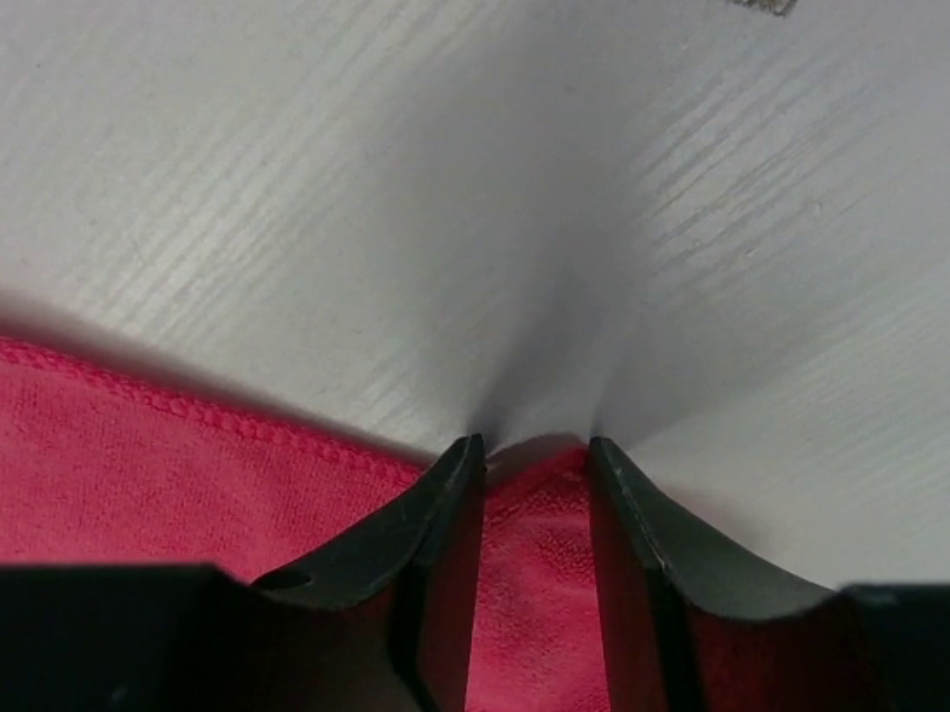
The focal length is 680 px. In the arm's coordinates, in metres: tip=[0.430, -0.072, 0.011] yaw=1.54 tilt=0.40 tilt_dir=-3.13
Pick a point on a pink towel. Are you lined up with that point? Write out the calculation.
Pink towel: at (101, 465)
Going straight down, the gripper lands at: (534, 445)
Error right in the picture ≈ -0.098 m
Error up in the picture ≈ -0.004 m
Picture right, in the arm's axes = (cos(yaw), sin(yaw)) = (cos(1.54), sin(1.54)) = (0.031, 1.000)
Picture up, in the arm's axes = (-sin(yaw), cos(yaw)) = (-1.000, 0.031)
Move = error right · picture right + error up · picture up = -0.098 · (0.031, 1.000) + (-0.004) · (-1.000, 0.031) = (0.001, -0.098) m
Target = tip + move = (0.430, -0.072) + (0.001, -0.098) = (0.431, -0.170) m
Distance to move = √(0.001² + (-0.098)²) = 0.098 m
Lined up (within 0.02 m)? 0.098 ≥ 0.02, so no
